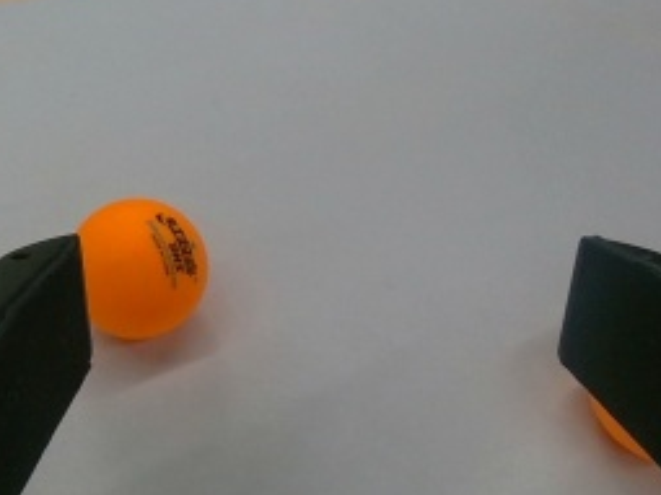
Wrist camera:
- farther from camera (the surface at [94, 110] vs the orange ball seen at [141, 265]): The surface at [94, 110].
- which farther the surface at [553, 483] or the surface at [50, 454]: The surface at [553, 483].
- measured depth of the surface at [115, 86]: 25.0 cm.
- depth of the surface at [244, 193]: 21.7 cm.
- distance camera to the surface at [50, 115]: 23.0 cm.
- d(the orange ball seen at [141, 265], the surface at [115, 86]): 14.4 cm.
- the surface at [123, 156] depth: 21.9 cm.
